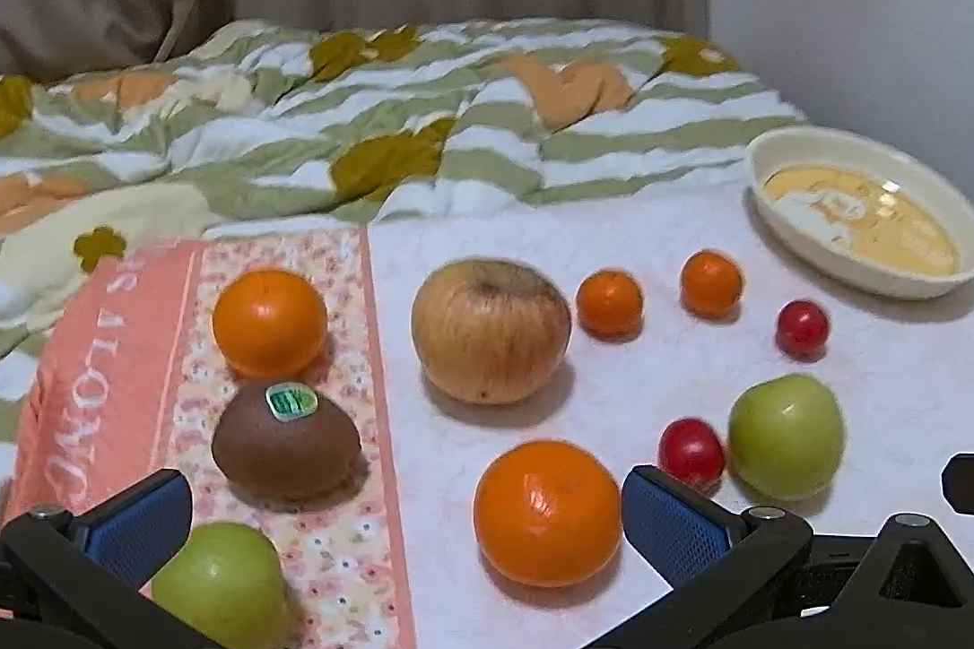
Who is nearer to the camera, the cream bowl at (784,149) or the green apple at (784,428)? green apple
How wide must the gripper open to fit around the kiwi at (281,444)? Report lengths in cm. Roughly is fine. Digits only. 6
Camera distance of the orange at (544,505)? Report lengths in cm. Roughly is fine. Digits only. 23
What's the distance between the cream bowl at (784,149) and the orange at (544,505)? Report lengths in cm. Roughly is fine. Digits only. 39
